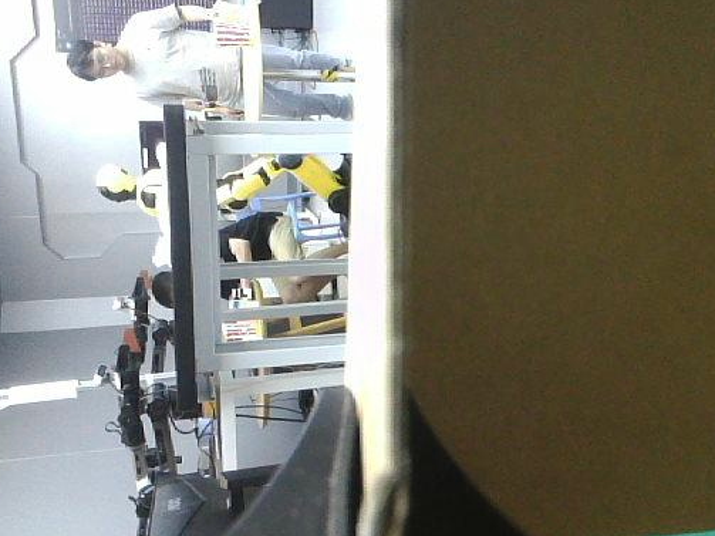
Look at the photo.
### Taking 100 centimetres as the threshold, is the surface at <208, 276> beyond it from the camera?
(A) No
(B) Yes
(B)

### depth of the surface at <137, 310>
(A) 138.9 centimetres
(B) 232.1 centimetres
(B)

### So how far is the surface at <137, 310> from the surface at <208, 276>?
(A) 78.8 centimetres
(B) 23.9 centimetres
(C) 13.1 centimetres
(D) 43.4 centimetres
(A)

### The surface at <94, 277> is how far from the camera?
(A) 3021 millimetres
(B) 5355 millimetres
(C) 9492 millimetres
(B)

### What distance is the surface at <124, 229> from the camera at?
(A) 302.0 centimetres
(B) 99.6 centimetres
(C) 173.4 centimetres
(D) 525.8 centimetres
(D)

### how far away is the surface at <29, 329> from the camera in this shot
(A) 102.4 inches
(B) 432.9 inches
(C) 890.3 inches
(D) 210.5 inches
(D)

